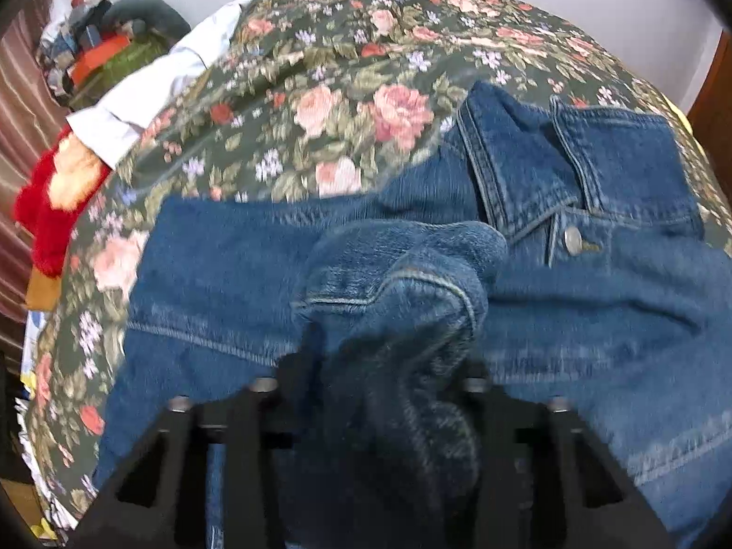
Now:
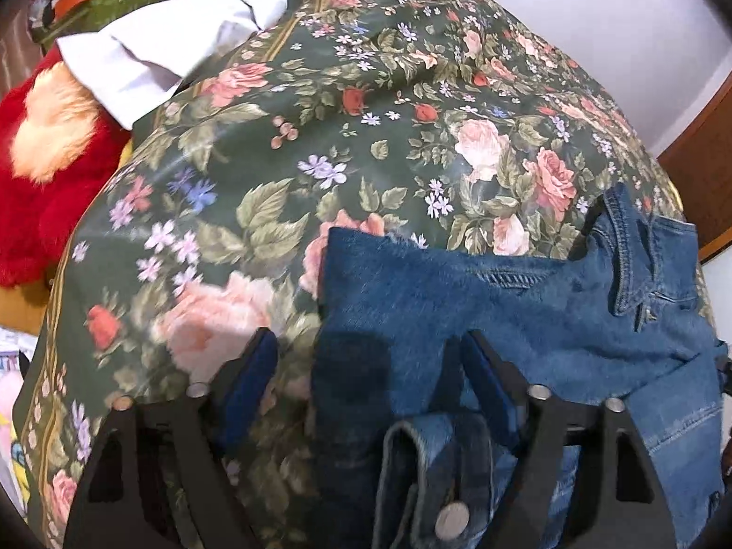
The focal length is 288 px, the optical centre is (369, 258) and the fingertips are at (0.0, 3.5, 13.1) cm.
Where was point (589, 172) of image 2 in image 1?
[460, 90]
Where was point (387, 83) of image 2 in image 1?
[249, 90]
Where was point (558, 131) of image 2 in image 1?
[411, 63]
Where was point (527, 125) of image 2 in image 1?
[368, 71]
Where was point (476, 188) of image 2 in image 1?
[306, 145]
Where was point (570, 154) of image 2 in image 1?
[428, 80]
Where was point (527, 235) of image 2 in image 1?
[359, 173]
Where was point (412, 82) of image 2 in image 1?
[280, 79]
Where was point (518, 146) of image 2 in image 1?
[353, 95]
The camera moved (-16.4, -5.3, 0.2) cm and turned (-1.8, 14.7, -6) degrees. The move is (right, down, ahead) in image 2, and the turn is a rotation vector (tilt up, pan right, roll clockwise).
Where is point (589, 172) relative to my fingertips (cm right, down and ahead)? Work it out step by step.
Same point in image 1: (460, 90)
Lens distortion: too large to triangulate
Depth by eye: about 19.2 cm
Right of the camera: about 19.6 cm
Down from the camera: about -7.6 cm
Offset = (right, down, depth) - fingertips = (19.6, -7.6, 19.2) - (0.0, 3.5, 13.1) = (19.6, -11.1, 6.1) cm
Between the fingers? no
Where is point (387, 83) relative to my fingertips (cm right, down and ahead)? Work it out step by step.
Same point in image 1: (249, 90)
Lens distortion: too large to triangulate
Depth by eye: about 18.5 cm
Right of the camera: about 1.4 cm
Down from the camera: about -13.0 cm
Offset = (right, down, depth) - fingertips = (1.4, -13.0, 18.5) - (0.0, 3.5, 13.1) = (1.4, -16.5, 5.4) cm
Between the fingers? no
